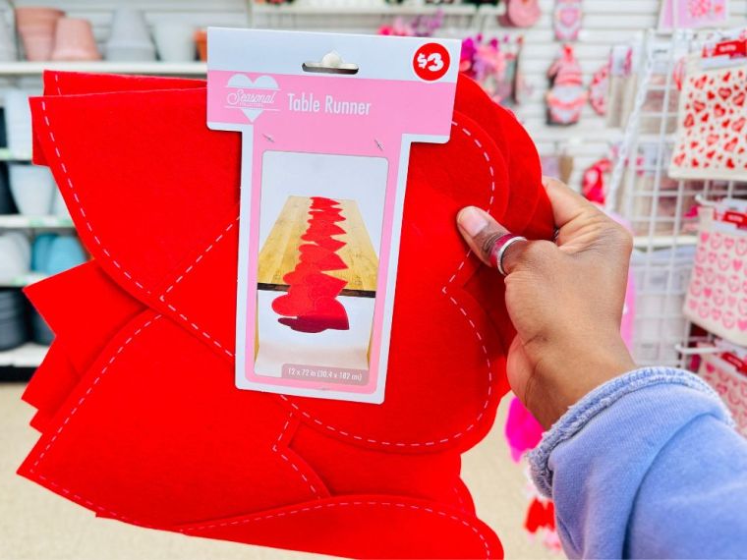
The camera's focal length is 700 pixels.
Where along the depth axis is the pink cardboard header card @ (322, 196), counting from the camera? Its depth is about 39.0cm.
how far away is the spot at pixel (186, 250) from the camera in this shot Maybe 41.2cm.
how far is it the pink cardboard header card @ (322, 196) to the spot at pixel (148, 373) The distance is about 15.1cm.
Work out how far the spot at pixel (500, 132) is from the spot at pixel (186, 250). approx 19.1cm
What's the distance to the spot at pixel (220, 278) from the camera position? 41.3cm or so.
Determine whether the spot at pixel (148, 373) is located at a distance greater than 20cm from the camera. yes
